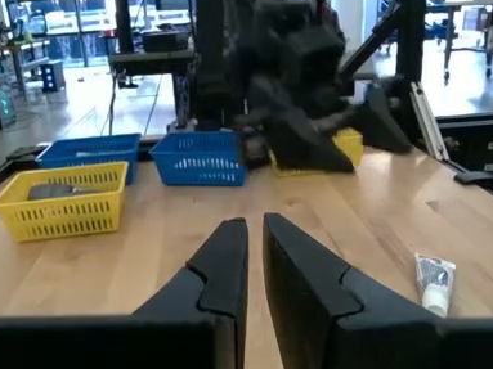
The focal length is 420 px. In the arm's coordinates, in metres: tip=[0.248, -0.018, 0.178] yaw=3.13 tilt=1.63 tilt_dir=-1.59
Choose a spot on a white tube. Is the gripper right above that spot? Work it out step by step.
White tube: at (435, 270)
Where the gripper would land: below the image
Gap right in the image ≈ 0.179 m
Gap up in the image ≈ 0.231 m
Image right, in the arm's axes = (cos(yaw), sin(yaw)) = (cos(3.13), sin(3.13)) = (-1.000, 0.012)
Image up, in the arm's axes = (-sin(yaw), cos(yaw)) = (-0.012, -1.000)
Move = gap right · image right + gap up · image up = 0.179 · (-1.000, 0.012) + 0.231 · (-0.012, -1.000) = (-0.182, -0.229) m
Target = tip + move = (0.248, -0.018) + (-0.182, -0.229) = (0.066, -0.247) m
Distance to move = √((-0.182)² + (-0.229)²) = 0.293 m
Lined up (within 0.02 m)? 0.293 ≥ 0.02, so no
